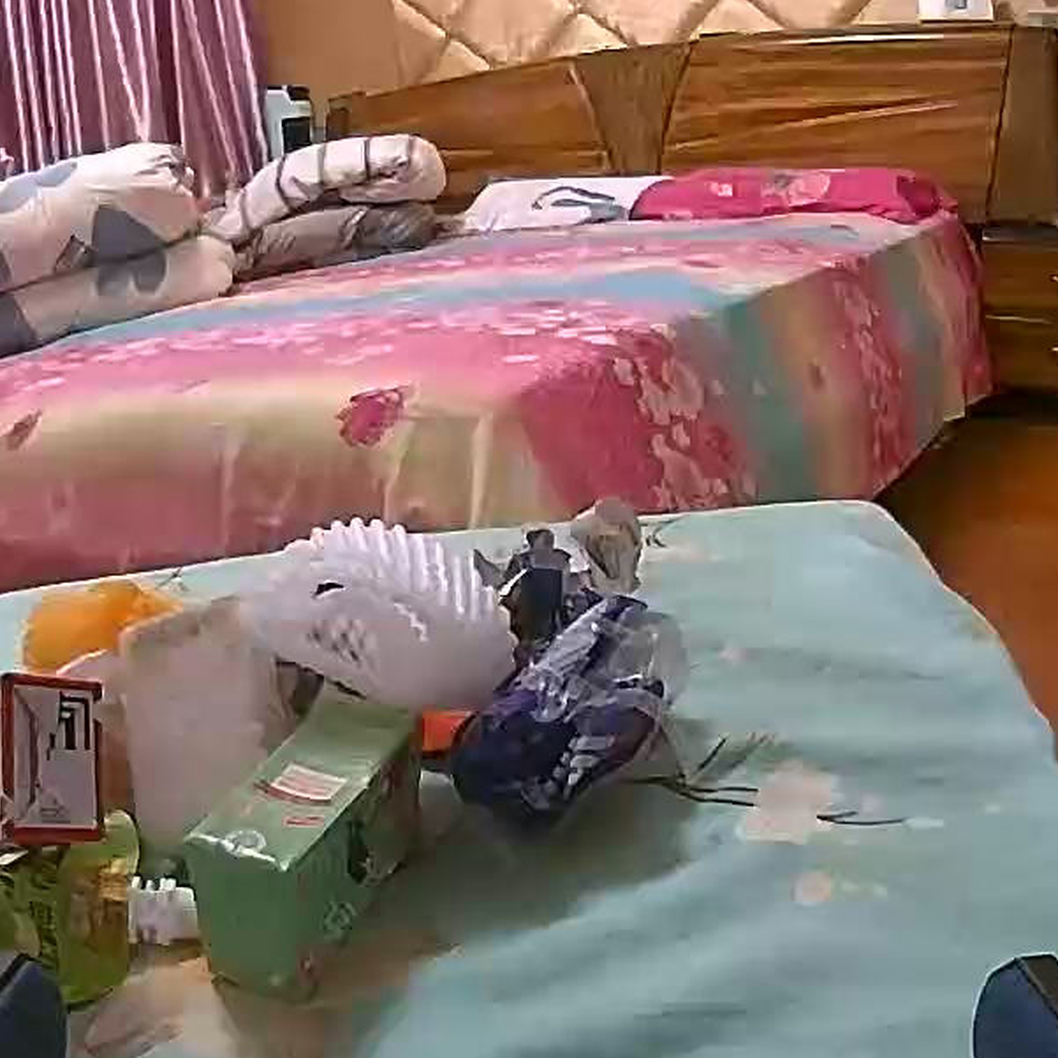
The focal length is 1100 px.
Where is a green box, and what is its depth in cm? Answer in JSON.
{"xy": [293, 854], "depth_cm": 25.3}
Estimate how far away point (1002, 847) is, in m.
0.276
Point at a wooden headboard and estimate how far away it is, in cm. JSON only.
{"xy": [956, 108], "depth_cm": 209.6}
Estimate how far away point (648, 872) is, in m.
0.290
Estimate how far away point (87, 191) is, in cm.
165.4
